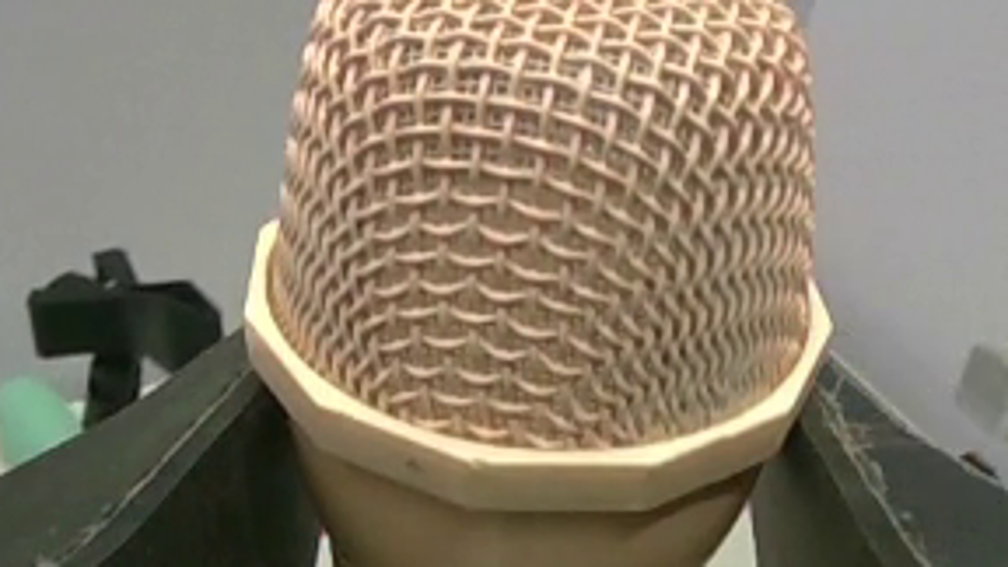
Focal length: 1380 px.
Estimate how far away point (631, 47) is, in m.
0.10
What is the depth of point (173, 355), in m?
0.53
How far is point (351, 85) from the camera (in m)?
0.10
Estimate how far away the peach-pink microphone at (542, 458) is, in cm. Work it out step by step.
Physical size ≈ 3.6 cm
Opposite edges: (302, 458), (768, 458)
Size in the image = 768 - 302 = 466 px
Depth = focal length · physical size / size in the image = 1380 · 3.6 / 466 = 10.7 cm
